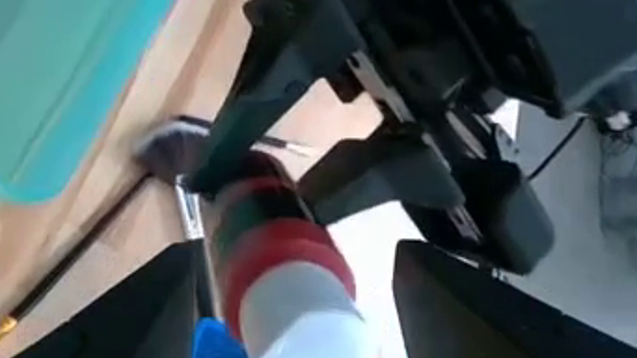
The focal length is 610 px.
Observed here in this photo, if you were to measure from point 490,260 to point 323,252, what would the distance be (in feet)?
0.412

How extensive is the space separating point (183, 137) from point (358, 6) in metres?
0.246

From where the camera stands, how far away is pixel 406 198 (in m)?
0.226

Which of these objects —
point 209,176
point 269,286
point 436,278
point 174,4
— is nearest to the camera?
point 436,278

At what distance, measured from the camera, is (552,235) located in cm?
24.4

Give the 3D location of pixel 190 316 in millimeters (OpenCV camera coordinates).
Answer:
(-20, 21, 93)

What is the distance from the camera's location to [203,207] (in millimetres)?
196

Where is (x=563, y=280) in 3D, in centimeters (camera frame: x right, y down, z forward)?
(107.7, 44.9, 283.3)

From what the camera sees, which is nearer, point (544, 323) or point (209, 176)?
point (544, 323)

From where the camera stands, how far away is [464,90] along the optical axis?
222mm

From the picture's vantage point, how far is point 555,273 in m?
2.772

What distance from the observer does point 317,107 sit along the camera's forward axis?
0.548m

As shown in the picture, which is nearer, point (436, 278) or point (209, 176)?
point (436, 278)

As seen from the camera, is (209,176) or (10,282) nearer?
(209,176)

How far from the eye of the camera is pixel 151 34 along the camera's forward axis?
0.420 meters

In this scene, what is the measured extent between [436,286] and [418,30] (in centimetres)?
13.6

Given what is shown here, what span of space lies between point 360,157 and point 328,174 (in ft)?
0.045

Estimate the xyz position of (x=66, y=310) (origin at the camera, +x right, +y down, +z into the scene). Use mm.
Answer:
(-151, 78, 352)

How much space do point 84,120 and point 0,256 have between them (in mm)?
91

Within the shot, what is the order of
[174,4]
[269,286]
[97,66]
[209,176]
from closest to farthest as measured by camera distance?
1. [269,286]
2. [209,176]
3. [97,66]
4. [174,4]

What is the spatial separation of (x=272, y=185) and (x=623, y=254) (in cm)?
359.8

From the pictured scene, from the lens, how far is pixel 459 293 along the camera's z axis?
90mm

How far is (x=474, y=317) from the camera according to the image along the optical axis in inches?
3.35
